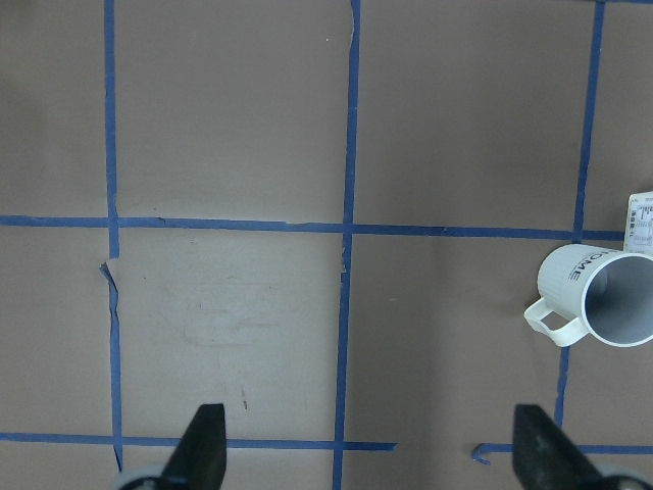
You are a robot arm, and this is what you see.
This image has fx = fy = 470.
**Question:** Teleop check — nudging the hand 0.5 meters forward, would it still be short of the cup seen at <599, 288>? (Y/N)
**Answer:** N.

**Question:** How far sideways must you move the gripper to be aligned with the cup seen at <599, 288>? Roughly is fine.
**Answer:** Maybe 0.27 meters to the right.

